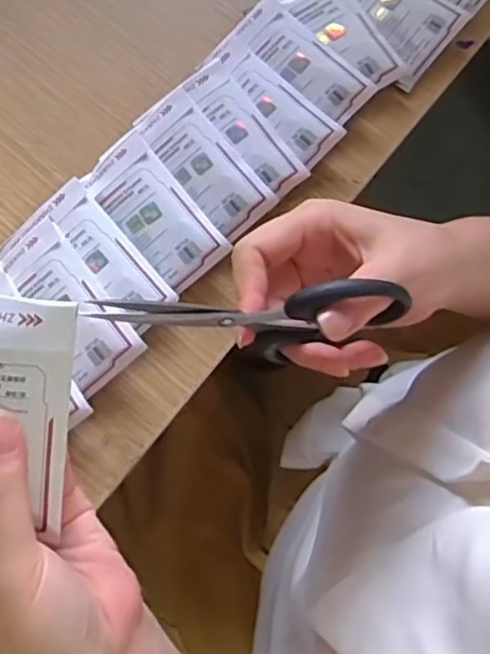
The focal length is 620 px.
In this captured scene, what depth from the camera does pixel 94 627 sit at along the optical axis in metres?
0.256

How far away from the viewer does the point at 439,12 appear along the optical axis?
1.398 feet

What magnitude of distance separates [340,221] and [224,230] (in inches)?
4.19

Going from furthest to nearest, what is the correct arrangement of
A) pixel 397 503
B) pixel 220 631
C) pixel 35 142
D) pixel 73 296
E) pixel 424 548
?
pixel 220 631 → pixel 35 142 → pixel 73 296 → pixel 397 503 → pixel 424 548

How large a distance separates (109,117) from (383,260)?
9.18 inches

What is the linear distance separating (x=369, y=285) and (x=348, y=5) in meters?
0.268

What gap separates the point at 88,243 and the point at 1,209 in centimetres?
7.1

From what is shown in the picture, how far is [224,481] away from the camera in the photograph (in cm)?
54.6

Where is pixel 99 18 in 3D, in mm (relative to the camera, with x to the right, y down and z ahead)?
(-108, -229, 422)

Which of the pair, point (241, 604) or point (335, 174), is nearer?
point (335, 174)

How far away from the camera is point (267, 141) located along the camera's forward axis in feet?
1.285

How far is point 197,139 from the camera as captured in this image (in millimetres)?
385

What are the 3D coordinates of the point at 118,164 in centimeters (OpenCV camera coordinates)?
(-8.2, -10.5, 38.5)

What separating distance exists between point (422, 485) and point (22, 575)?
18.4 cm

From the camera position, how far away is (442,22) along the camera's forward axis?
0.426m

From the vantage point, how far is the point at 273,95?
40.1cm

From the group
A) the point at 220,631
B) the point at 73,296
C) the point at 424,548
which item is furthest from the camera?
the point at 220,631

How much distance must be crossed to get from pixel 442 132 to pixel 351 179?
3.533ft

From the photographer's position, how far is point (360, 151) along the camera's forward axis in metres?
0.420

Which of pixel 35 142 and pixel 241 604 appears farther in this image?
pixel 241 604

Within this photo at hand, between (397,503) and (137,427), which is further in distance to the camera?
(137,427)

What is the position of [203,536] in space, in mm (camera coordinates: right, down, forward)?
(-36, 164, 548)

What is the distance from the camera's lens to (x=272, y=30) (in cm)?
40.8
